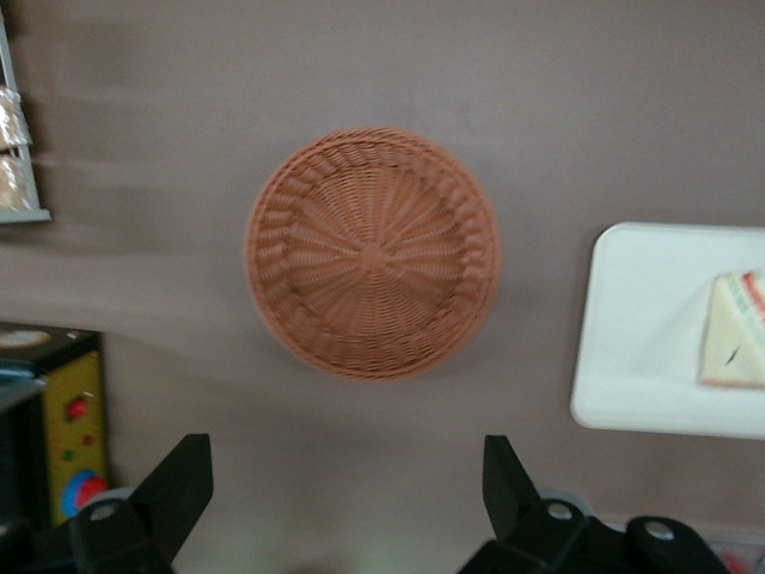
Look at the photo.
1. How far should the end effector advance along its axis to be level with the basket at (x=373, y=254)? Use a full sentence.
Counting only the direction the gripper points, the basket at (x=373, y=254) is ahead of the jaw tips by 42.1 centimetres.
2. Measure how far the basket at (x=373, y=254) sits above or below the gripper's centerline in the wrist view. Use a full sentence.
Seen from the wrist camera, the basket at (x=373, y=254) sits off the gripper axis vertically, at 3.1 centimetres up.
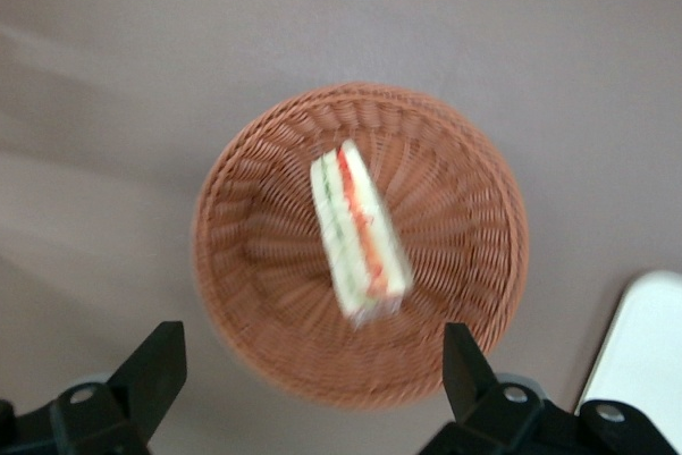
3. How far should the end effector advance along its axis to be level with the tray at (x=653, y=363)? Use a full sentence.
Counting only the direction the gripper points, the tray at (x=653, y=363) is ahead of the jaw tips by 25.6 centimetres.
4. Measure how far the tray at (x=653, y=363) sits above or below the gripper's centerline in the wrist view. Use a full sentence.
Seen from the wrist camera, the tray at (x=653, y=363) sits off the gripper axis vertically, at 17.1 centimetres down.
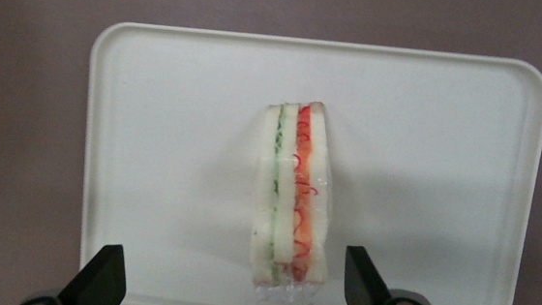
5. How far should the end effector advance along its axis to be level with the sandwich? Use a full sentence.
Counting only the direction the gripper points, the sandwich is ahead of the jaw tips by 10.1 centimetres.
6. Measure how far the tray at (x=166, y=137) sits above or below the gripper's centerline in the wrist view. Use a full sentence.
Seen from the wrist camera, the tray sits off the gripper axis vertically, at 1.9 centimetres up.
